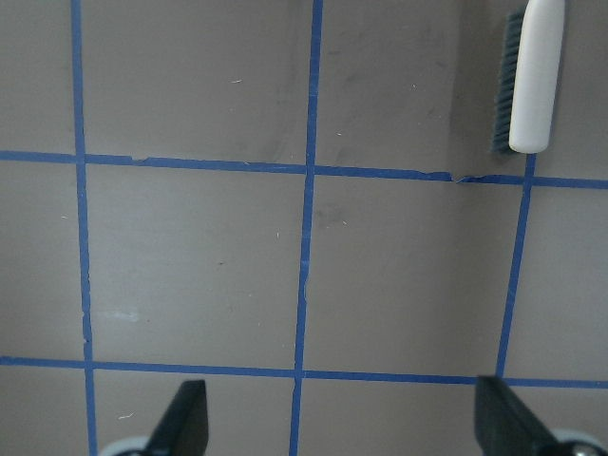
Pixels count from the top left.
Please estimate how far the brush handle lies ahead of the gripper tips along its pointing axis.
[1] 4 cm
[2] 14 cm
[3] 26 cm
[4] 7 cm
[3] 26 cm
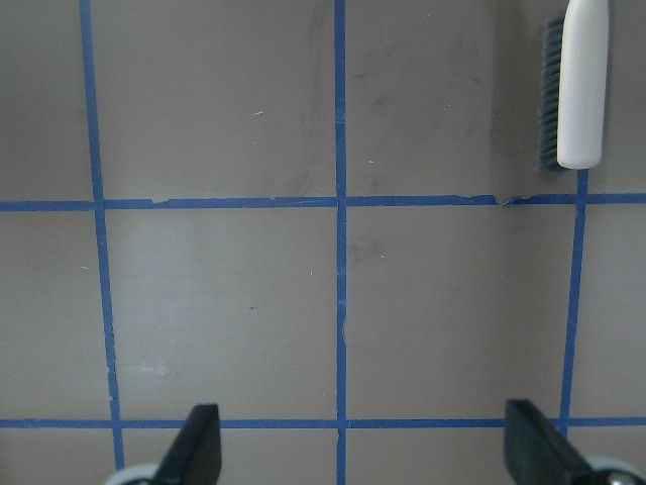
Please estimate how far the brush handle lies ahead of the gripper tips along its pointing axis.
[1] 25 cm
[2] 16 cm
[1] 25 cm
